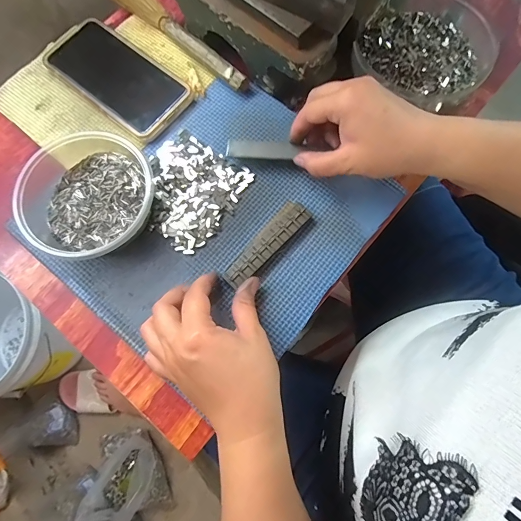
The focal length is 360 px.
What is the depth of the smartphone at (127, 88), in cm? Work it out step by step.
Edges: (64, 33), (173, 120)
True span across the line of sight ~ 14.5 cm
Apparent span = sqrt((173 - 64)**2 + (120 - 33)**2) = 139 px
Distance from the camera = focal length * true span / apparent span = 360 * 14.5 / 139 = 37.6 cm
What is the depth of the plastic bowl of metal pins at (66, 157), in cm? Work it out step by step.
Edges: (12, 195), (153, 195)
True span across the line of sight ~ 12.7 cm
Apparent span = 153 - 12 = 141 px
Distance from the camera = focal length * true span / apparent span = 360 * 12.7 / 141 = 32.4 cm
